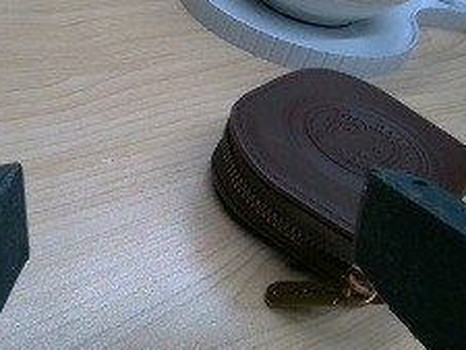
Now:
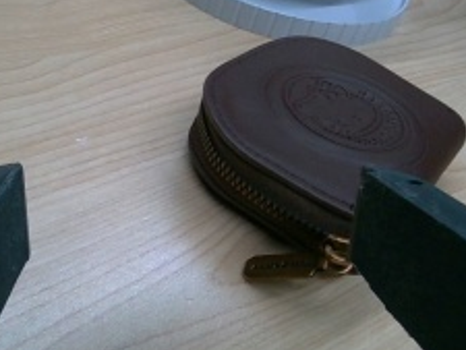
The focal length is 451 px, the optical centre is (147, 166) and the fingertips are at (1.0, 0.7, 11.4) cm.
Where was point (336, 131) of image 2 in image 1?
[357, 163]
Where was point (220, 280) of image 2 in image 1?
[243, 304]
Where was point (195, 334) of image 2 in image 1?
out of view
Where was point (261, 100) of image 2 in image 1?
[285, 129]
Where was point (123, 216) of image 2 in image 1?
[148, 237]
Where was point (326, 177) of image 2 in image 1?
[349, 208]
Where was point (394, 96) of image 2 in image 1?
[410, 130]
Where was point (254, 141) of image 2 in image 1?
[279, 170]
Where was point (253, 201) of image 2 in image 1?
[277, 228]
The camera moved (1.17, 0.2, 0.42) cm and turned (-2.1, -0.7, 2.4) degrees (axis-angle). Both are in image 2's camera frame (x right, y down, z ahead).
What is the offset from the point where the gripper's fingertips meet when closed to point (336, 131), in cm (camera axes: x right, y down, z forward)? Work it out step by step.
Match in image 1: (357, 163)
Lens distortion: small
Corrected for the turn = (357, 163) rotated by (2.1, 0.7, -2.4) degrees = (363, 137)
Disparity in x = 363 - 336 = 27 px
Pixels from centre = 363 - 147 = 216 px
Depth = (focal length * move right - pixels from centre * move ahead) / disparity = (451 * 1.17 - 216 * 0.42) / 27 = (527.67 - 90.72) / 27 = 436.95 / 27 = 16.2 cm
Right of the camera = (x - centre x) * depth / focal length = (336 - 147) * 16.2 / 451 = 6.8 cm
Down from the camera = (y - centre y) * depth / focal length = (131 - 166) * 16.2 / 451 = -1.3 cm
From the fingertips = (right, down, depth) - fingertips = (6.8, -1.3, 16.2) - (1.0, 0.7, 11.4) = (5.8, -2.0, 4.8) cm
Is that point where the fingertips would close? no
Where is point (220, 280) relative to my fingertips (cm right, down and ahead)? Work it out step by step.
Match in image 1: (243, 304)
Lens distortion: small
Corrected for the turn = (243, 304) rotated by (2.1, 0.7, -2.4) degrees = (253, 282)
Disparity in x = 253 - 220 = 33 px
Pixels from centre = 253 - 147 = 106 px
Depth = (focal length * move right - pixels from centre * move ahead) / disparity = (451 * 1.17 - 106 * 0.42) / 33 = (527.67 - 44.52) / 33 = 483.15 / 33 = 14.6 cm
Right of the camera = (x - centre x) * depth / focal length = (220 - 147) * 14.6 / 451 = 2.4 cm
Down from the camera = (y - centre y) * depth / focal length = (280 - 166) * 14.6 / 451 = 3.7 cm
From the fingertips = (right, down, depth) - fingertips = (2.4, 3.7, 14.6) - (1.0, 0.7, 11.4) = (1.4, 3.0, 3.2) cm
Is that point where the fingertips would close? no
